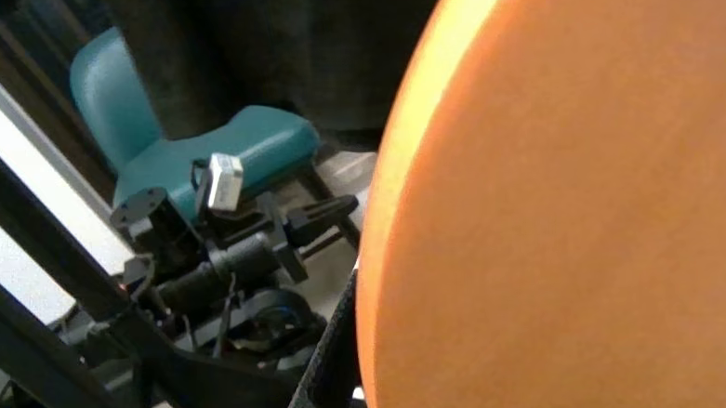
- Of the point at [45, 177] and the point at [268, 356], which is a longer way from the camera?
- The point at [45, 177].
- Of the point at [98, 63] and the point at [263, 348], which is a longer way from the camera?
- The point at [98, 63].
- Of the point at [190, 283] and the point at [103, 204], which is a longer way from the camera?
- The point at [103, 204].
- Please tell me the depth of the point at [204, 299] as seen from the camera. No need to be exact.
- 613 millimeters.
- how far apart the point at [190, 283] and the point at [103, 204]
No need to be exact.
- 1051 millimeters.
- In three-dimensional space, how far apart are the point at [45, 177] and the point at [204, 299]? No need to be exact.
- 1006 millimeters.
